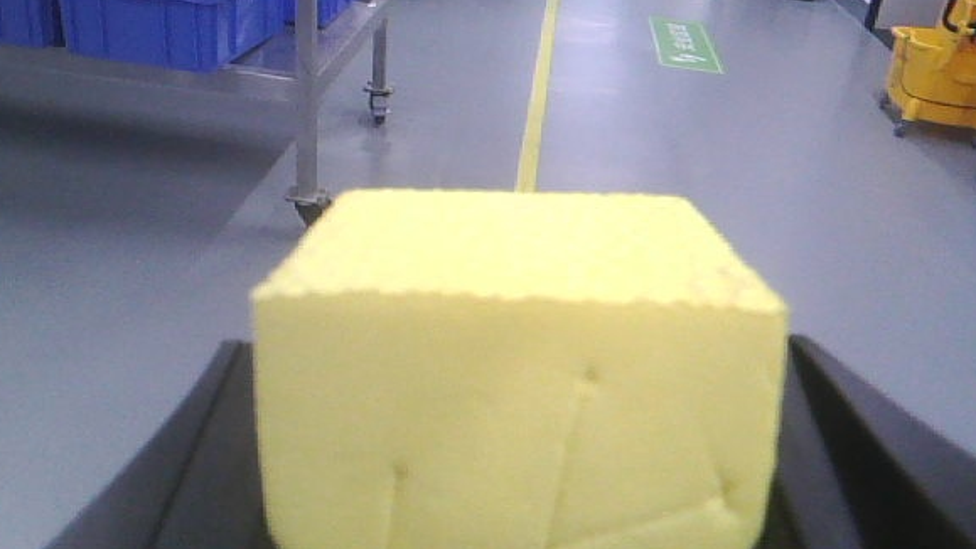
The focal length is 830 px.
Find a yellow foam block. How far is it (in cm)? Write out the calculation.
Pixel: (525, 399)
Endpoints: (255, 394), (781, 394)
Span in pixels = 781 - 255 = 526 px
Physical span: about 4.9 cm
Distance = focal length * physical span / span in pixels = 830 * 4.9 / 526 = 7.7 cm
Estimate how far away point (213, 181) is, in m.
2.122
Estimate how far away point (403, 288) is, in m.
0.074
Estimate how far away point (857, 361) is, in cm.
174.3
